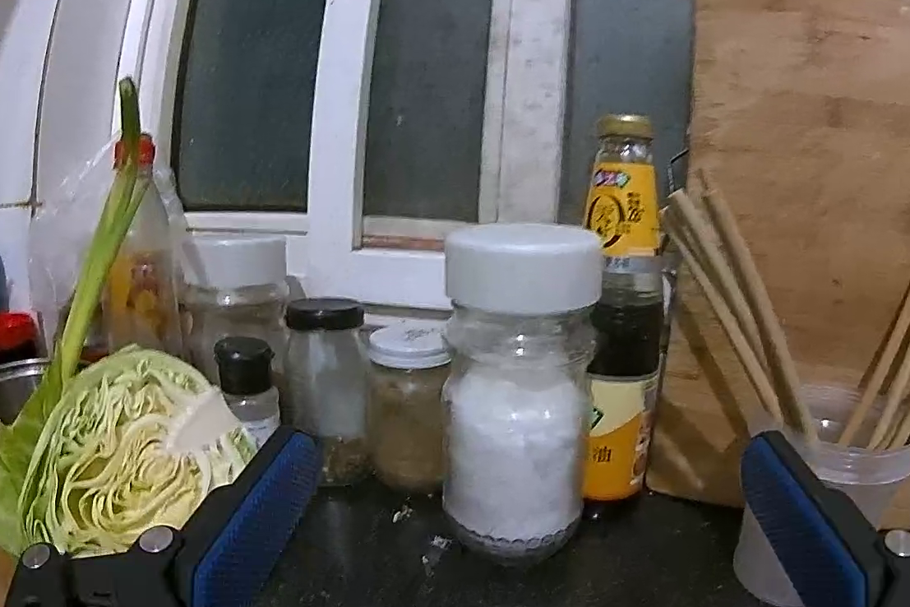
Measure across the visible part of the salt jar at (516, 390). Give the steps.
Actual span ≈ 7.3 cm
Opposite edges: (444, 388), (589, 392)
Span in pixels = sqrt((589 - 444)^2 + (392 - 388)^2) = 145 px
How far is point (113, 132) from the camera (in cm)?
37.2
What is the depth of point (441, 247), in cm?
37.2
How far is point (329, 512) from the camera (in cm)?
27.9
